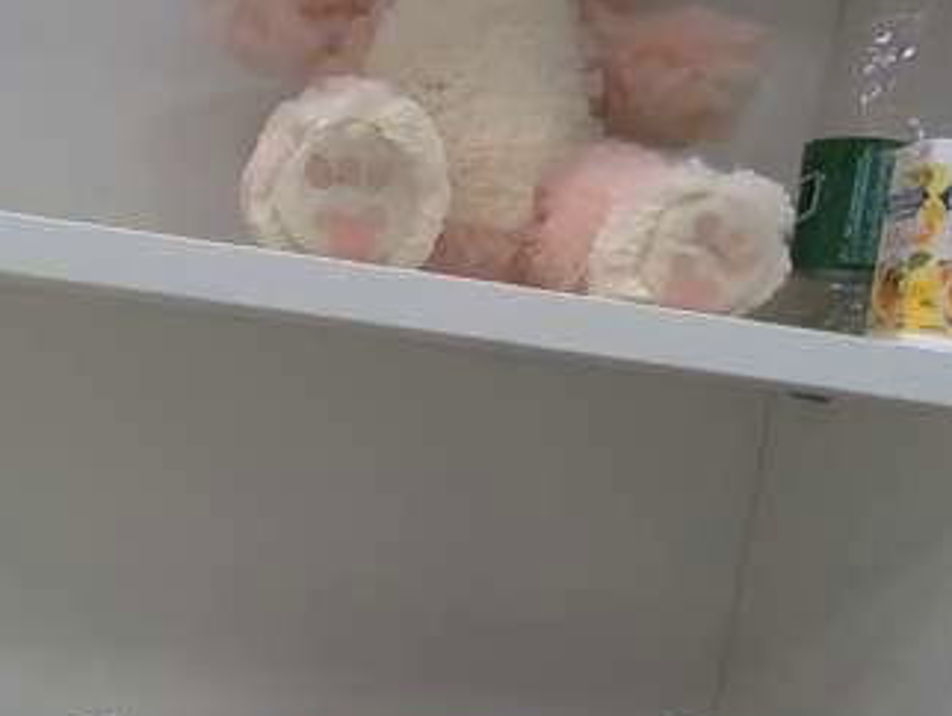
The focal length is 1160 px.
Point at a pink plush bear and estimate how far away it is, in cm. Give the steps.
Location: (465, 28)
Endpoints: (226, 36), (755, 36)
Apparent size = 755 - 226 = 529 px
Physical size: about 22.6 cm
Distance = focal length * physical size / apparent size = 1160 * 22.6 / 529 = 49.6 cm
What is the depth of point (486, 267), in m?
0.472
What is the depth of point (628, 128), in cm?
50.6
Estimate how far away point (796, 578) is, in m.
0.576
